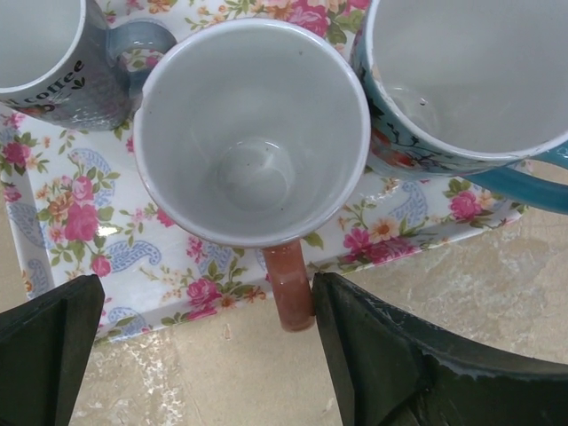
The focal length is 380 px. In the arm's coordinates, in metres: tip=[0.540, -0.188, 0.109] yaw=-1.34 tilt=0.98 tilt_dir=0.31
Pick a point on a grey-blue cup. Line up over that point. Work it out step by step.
Grey-blue cup: pixel (33, 51)
Spot straight below the gripper: (232, 277)
Error right in the picture ≈ -0.097 m
Error up in the picture ≈ 0.117 m
Picture right, in the arm's axes = (cos(yaw), sin(yaw)) = (cos(-1.34), sin(-1.34)) = (0.229, -0.973)
Picture up, in the arm's axes = (-sin(yaw), cos(yaw)) = (0.973, 0.229)
Move = error right * picture right + error up * picture up = -0.097 * (0.229, -0.973) + 0.117 * (0.973, 0.229) = (0.092, 0.121) m
New position = tip + move = (0.540, -0.188) + (0.092, 0.121) = (0.632, -0.067) m
Length of the move = sqrt(0.092^2 + 0.121^2) = 0.152 m
Lined up before the move (within 0.02 m)? 0.152 >= 0.02, so no
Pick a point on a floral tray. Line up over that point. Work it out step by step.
Floral tray: pixel (90, 228)
Spot straight below the gripper: (232, 277)
Error right in the picture ≈ -0.089 m
Error up in the picture ≈ 0.030 m
Picture right, in the arm's axes = (cos(yaw), sin(yaw)) = (cos(-1.34), sin(-1.34)) = (0.229, -0.973)
Picture up, in the arm's axes = (-sin(yaw), cos(yaw)) = (0.973, 0.229)
Move = error right * picture right + error up * picture up = -0.089 * (0.229, -0.973) + 0.030 * (0.973, 0.229) = (0.009, 0.093) m
New position = tip + move = (0.540, -0.188) + (0.009, 0.093) = (0.549, -0.095) m
Length of the move = sqrt(0.009^2 + 0.093^2) = 0.093 m
Lined up before the move (within 0.02 m)? 0.093 >= 0.02, so no
